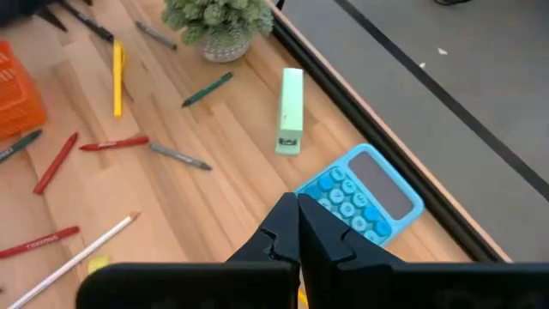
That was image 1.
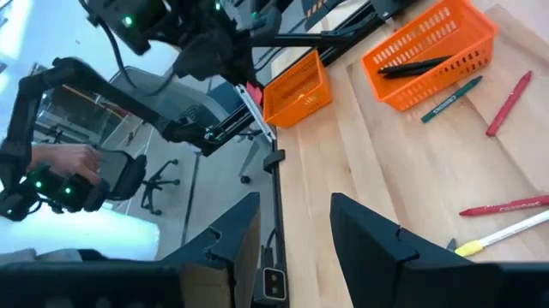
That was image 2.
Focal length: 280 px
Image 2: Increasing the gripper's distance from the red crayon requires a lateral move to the left.
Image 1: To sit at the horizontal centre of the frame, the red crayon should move right.
